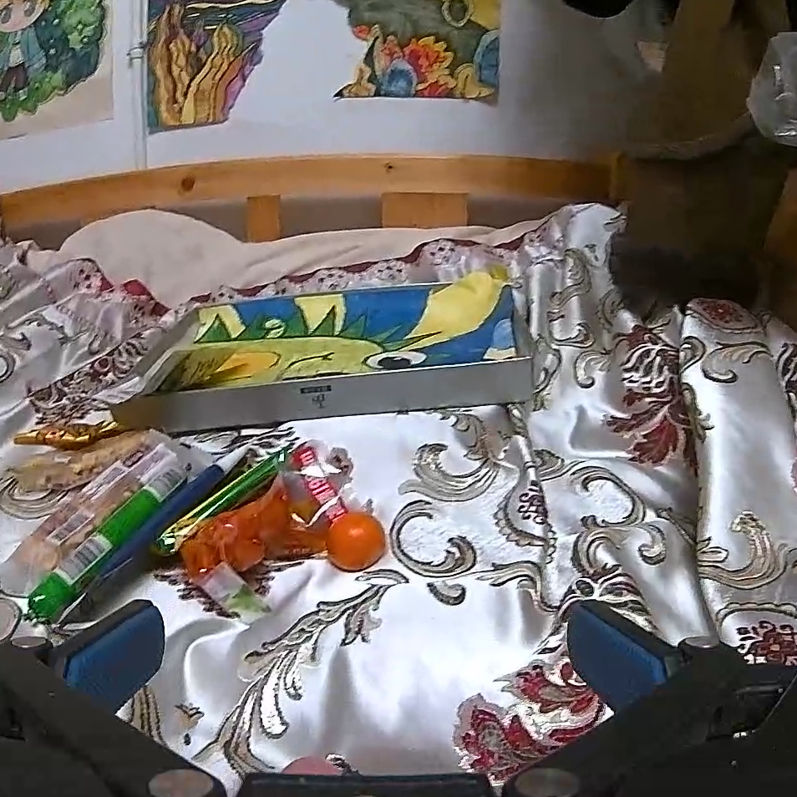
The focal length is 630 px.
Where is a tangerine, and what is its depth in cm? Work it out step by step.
Position in the image: (357, 541)
Edge pixels: (355, 510), (355, 571)
Span in the image = 571 - 510 = 61 px
True span ~ 3.4 cm
Distance = focal length * true span / span in the image = 630 * 3.4 / 61 = 35.1 cm
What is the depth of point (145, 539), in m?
0.332
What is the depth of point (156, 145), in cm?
82.7
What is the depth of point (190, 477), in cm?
38.9
